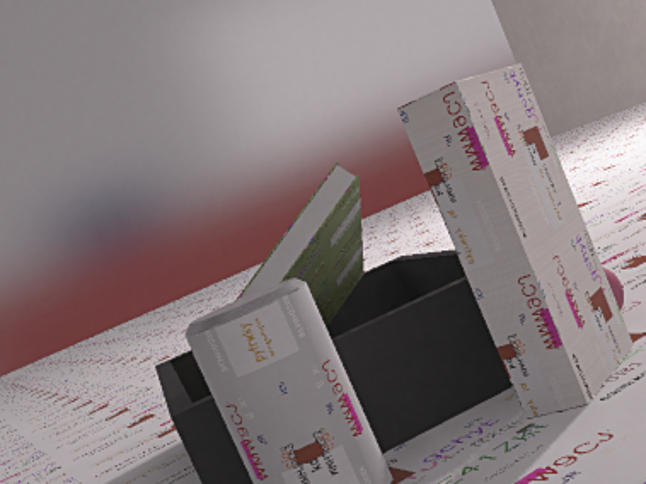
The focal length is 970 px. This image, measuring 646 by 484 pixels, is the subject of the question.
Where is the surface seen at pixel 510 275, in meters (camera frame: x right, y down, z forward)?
(0.098, 0.017, 0.500)

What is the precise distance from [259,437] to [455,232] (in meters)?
0.146

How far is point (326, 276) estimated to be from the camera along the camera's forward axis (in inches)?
30.00

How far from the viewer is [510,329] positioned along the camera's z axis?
0.508 meters

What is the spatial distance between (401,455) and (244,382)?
0.129 metres

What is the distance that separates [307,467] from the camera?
476mm

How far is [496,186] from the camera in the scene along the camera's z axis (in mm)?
491

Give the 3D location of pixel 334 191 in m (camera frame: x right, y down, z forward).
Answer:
(0.009, -0.035, 0.675)

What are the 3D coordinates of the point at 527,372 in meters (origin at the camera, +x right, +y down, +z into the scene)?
(0.109, 0.070, 0.509)

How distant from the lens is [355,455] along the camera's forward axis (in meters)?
0.484

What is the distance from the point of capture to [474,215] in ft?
1.648

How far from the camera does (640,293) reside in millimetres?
695

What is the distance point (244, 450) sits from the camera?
49.1 centimetres

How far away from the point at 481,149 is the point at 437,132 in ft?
0.086

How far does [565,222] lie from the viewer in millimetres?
540
